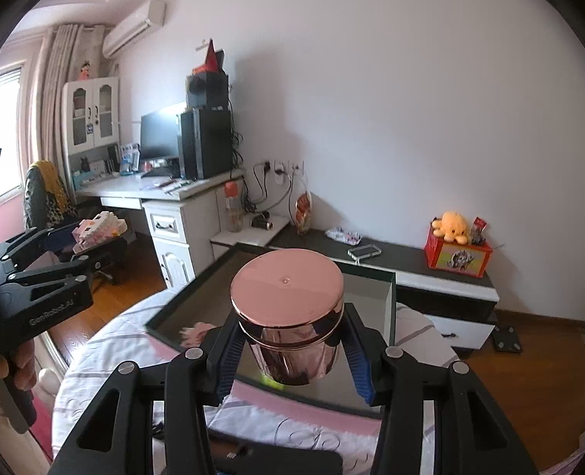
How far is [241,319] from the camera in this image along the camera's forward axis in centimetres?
8.5

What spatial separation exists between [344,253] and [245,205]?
669 mm

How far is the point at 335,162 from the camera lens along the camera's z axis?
3.864ft

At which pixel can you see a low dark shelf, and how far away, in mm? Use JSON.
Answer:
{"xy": [412, 262], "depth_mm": 1041}

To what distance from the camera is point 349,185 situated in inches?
47.21

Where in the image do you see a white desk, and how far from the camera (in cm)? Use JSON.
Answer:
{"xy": [174, 201], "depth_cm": 97.9}

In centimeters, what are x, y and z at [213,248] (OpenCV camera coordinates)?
(-41.3, 5.4, 120.1)

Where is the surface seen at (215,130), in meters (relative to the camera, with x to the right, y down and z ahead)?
(-0.398, -0.561, 1.109)

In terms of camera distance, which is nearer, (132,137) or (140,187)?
(140,187)

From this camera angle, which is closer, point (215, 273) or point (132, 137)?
point (215, 273)

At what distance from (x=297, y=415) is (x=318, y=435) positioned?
0.034 m

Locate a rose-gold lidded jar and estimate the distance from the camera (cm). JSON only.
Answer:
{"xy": [287, 301], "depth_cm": 8.5}

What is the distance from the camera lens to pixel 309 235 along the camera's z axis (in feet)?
4.185

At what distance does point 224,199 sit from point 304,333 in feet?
3.962

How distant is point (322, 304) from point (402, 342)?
268 mm

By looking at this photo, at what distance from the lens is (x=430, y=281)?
0.902 metres

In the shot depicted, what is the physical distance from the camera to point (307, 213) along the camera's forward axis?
1272mm

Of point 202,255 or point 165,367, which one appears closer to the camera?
point 165,367

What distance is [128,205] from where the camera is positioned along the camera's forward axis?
1.088 metres

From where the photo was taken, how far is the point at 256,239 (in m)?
1.170

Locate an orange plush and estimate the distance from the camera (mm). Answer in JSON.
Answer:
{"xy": [452, 226], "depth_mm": 906}
